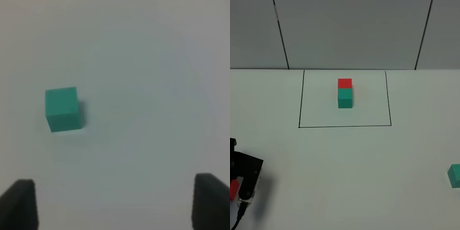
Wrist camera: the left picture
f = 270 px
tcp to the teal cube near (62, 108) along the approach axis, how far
201 mm
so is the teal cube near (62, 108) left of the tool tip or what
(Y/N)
Y
